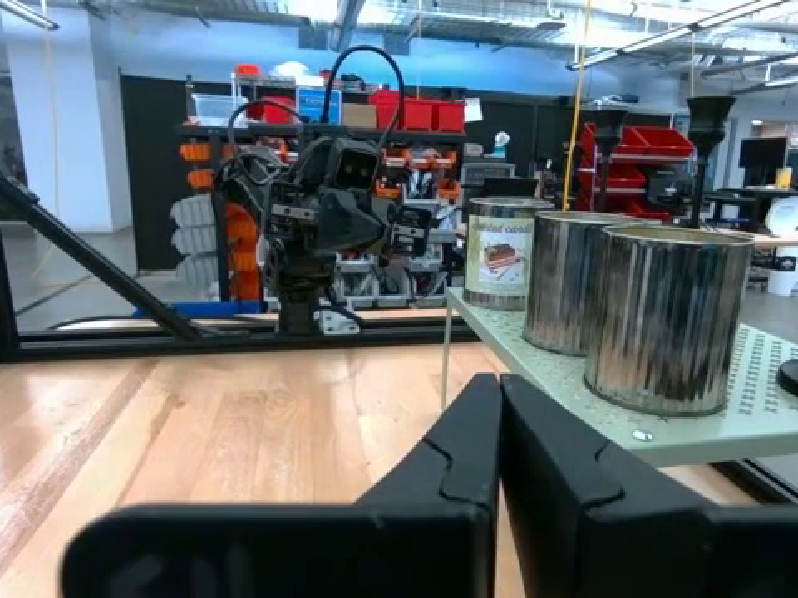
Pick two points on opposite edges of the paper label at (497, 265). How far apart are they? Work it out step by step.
Physical size ≈ 6.3 cm
Opposite edges: (496, 295), (501, 218)
Size in pixels = √((501 − 496)² + (295 − 218)²) = 77 px
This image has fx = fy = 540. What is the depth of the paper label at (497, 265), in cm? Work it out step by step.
Distance = focal length × physical size / size in pixels = 540 × 6.3 / 77 = 44.2 cm
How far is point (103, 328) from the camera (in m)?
0.752
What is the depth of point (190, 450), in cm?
47.5
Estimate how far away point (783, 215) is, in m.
4.728
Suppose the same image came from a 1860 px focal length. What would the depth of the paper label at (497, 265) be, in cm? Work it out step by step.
Distance = focal length × physical size / size in pixels = 1860 × 6.3 / 77 = 152.2 cm
